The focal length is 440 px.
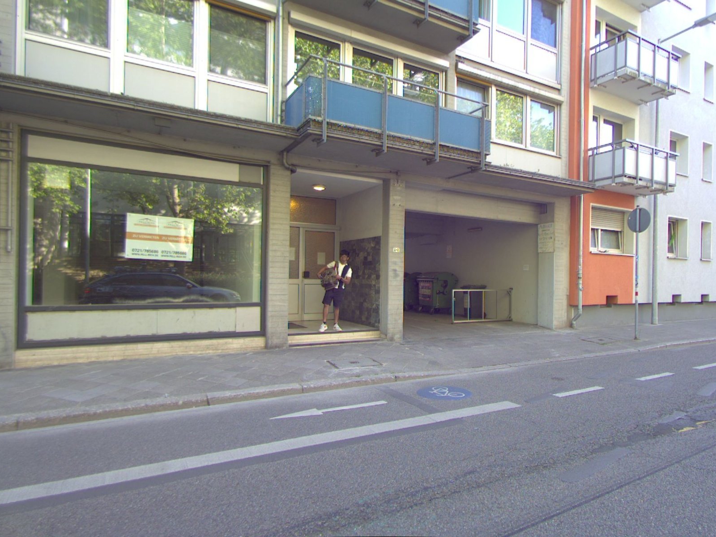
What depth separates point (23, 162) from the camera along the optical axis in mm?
7019

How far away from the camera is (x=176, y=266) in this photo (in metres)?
20.7

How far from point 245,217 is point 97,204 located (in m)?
8.09

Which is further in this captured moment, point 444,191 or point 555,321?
point 555,321

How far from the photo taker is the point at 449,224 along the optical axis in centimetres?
1602

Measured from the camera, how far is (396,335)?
9539mm

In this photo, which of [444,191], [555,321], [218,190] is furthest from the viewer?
[555,321]

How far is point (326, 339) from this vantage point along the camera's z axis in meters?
8.87

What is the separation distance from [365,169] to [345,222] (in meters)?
2.19

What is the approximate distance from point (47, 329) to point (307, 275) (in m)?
5.54

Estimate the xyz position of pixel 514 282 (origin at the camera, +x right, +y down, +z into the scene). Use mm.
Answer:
(4770, 405, 13129)

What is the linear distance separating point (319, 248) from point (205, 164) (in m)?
4.12

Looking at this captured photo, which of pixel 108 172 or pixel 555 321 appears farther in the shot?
pixel 555 321

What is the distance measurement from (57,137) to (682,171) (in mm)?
17532

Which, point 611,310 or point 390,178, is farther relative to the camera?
point 611,310

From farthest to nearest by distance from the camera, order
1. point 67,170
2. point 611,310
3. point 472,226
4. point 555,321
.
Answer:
point 472,226 > point 611,310 > point 555,321 > point 67,170

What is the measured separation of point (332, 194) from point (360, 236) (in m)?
1.72

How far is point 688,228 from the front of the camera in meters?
14.7

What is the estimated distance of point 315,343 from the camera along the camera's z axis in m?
8.59

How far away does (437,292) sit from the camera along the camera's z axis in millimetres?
15131

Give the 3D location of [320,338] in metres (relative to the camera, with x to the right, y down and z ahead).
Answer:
(-0.75, 1.38, 9.01)

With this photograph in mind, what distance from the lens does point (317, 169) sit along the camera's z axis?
898 centimetres

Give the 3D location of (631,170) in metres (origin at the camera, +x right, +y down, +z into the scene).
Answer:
(7.34, -2.52, 11.38)
